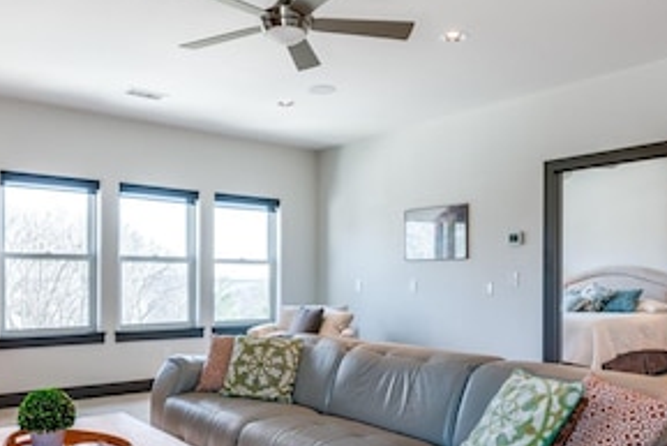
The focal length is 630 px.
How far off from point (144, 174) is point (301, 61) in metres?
3.19

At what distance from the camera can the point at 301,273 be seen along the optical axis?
7370mm

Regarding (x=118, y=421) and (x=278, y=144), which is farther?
(x=278, y=144)

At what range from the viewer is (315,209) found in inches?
298

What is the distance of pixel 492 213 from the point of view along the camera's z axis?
222 inches

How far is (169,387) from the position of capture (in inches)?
147

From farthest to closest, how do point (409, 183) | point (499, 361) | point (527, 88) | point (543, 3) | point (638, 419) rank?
1. point (409, 183)
2. point (527, 88)
3. point (543, 3)
4. point (499, 361)
5. point (638, 419)

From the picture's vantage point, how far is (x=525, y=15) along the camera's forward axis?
12.5 ft

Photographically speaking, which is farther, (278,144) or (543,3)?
(278,144)

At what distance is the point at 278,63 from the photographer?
178 inches

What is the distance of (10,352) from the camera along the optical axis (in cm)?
520

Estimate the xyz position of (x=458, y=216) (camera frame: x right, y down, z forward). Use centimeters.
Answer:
(113, -4, 590)

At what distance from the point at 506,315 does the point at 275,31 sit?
3.41m

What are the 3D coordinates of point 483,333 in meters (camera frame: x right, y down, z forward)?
(1.32, 1.01, 5.63)

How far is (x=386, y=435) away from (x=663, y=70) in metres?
3.39

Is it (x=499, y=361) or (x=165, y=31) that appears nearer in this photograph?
(x=499, y=361)

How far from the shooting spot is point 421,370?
309 centimetres

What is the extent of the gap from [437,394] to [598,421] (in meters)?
0.93

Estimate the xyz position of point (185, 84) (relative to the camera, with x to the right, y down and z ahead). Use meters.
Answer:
(-1.17, -1.07, 4.97)

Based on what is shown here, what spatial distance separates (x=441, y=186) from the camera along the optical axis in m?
6.13

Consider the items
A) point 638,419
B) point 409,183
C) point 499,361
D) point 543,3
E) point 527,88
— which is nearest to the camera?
point 638,419

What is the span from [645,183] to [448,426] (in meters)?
5.22

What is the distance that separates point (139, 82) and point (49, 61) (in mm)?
697
